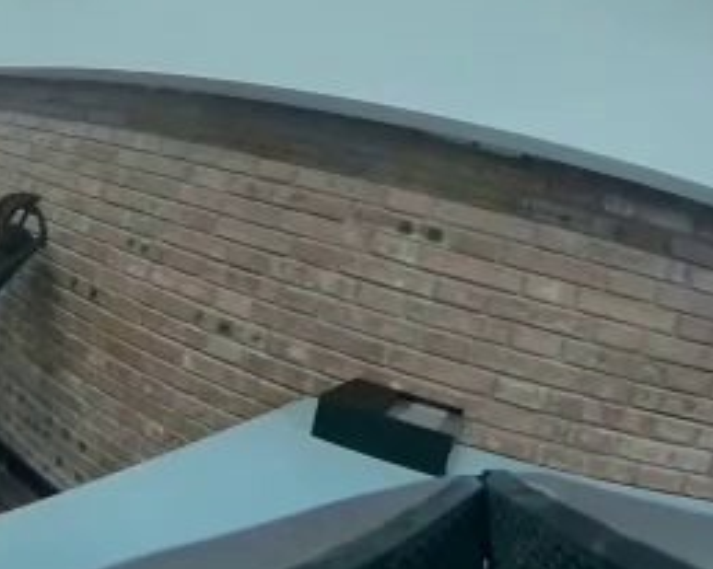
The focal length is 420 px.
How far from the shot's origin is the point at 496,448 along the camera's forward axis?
0.842 meters

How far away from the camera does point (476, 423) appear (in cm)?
86.1

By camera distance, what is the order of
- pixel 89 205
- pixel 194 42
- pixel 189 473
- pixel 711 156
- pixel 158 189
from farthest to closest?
pixel 89 205 > pixel 158 189 > pixel 194 42 > pixel 711 156 > pixel 189 473

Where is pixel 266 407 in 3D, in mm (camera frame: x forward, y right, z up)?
(1031, -225, -297)

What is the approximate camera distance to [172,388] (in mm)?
1132

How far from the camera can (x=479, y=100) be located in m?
0.780

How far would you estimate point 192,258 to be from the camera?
44.91 inches

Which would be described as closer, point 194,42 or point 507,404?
point 507,404

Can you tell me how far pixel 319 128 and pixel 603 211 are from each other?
28.52 inches

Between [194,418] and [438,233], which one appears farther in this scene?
[194,418]

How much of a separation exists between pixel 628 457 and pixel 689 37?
0.956m

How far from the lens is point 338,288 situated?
99.2 cm

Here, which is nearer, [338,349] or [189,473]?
[189,473]

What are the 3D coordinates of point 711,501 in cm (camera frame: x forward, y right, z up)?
(65.9, 76.0, -51.5)

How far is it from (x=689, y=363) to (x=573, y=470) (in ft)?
1.162

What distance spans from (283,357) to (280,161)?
1.603 ft

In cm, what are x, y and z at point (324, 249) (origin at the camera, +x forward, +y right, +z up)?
(101.2, -7.7, 8.1)

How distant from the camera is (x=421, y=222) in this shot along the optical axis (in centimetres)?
93.9

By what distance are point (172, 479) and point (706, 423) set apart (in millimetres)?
1000

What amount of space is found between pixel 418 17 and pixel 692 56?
24.32 inches

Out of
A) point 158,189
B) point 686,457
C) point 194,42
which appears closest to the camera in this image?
point 686,457

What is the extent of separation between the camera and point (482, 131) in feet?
2.631

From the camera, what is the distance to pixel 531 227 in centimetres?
85.3
